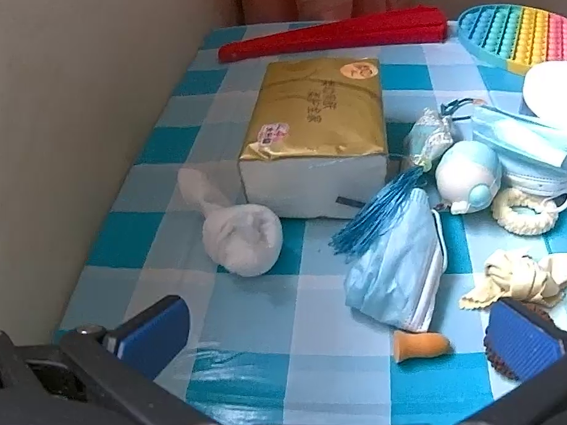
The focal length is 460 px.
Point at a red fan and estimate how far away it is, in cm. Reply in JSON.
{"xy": [412, 25], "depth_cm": 53.1}
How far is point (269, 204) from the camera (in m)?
0.315
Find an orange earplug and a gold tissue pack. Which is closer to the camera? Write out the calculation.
Orange earplug: at (408, 346), depth ≈ 23.6 cm
Gold tissue pack: at (315, 134), depth ≈ 29.9 cm
Comparison: 23.6 < 29.9
Closer to the camera: orange earplug
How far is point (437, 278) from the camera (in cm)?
26.4
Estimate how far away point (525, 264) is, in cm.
25.6
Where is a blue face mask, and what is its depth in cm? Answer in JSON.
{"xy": [542, 159], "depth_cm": 28.0}
